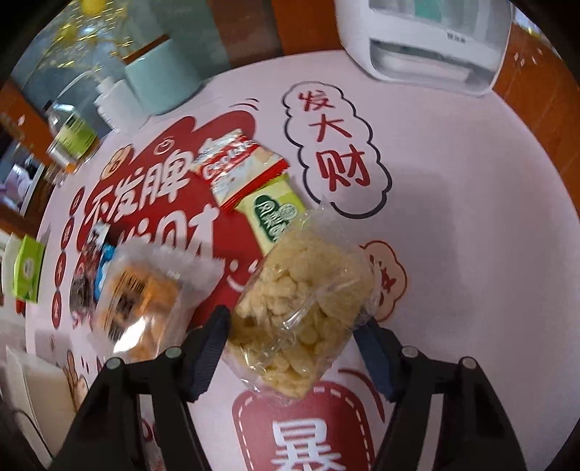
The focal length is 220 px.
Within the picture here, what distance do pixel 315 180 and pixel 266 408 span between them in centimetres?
17.9

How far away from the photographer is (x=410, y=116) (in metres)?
0.192

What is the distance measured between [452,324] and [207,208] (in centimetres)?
21.9

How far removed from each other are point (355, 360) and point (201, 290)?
109 millimetres

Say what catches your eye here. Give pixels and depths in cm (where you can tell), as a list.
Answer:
- white appliance (428, 36)
- green packet (275, 217): 15.1 cm
- red-and-white cookie packet (236, 167): 17.8 cm

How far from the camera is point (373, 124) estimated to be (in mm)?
194

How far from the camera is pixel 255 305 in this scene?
0.101m

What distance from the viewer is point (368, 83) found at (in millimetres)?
224

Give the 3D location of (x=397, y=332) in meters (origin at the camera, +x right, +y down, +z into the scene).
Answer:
(0.071, 0.055, 0.128)

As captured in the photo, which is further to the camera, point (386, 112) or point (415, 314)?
point (386, 112)

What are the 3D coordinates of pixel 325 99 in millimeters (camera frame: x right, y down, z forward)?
(41, -179, 219)

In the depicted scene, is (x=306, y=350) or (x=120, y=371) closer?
(x=120, y=371)

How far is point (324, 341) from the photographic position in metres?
0.088

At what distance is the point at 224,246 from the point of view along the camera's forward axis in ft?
0.556

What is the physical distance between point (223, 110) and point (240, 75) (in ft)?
0.371

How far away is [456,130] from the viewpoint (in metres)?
0.178

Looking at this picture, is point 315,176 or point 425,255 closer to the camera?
point 425,255

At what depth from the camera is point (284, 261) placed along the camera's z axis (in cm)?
10.6
